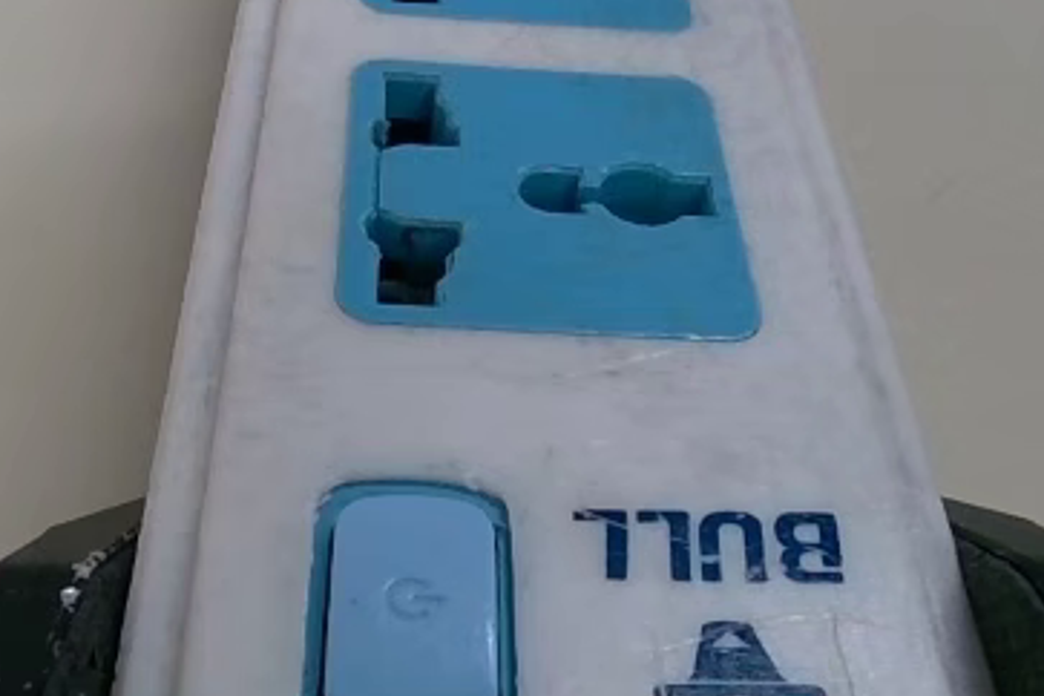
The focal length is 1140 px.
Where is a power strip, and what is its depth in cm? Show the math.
Pixel: (547, 266)
Opposite edges: (146, 521), (875, 307)
Size in pixels = sqrt((875 - 146)^2 + (521 - 307)^2) = 760 px
Real size ≈ 5.9 cm
Depth = focal length * real size / size in pixels = 1140 * 5.9 / 760 = 8.8 cm
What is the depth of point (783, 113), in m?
0.106
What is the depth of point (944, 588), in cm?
7.6
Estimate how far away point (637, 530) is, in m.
0.076
